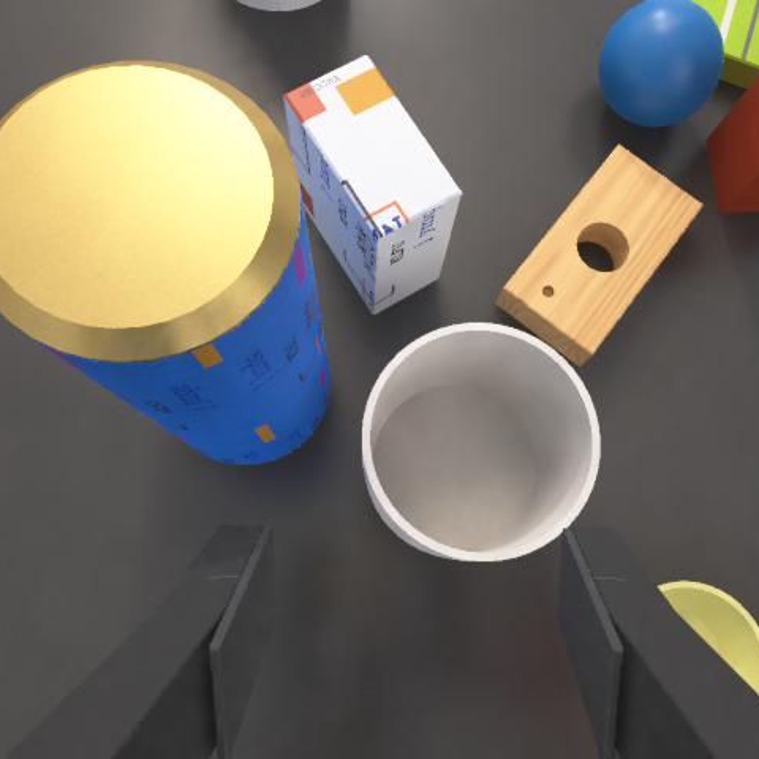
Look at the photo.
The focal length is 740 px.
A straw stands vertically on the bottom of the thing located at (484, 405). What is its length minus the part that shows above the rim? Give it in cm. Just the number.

6

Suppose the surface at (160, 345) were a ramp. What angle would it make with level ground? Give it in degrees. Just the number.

45

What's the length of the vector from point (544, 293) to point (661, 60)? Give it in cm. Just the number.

9

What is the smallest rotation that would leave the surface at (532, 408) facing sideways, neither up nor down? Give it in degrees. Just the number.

2

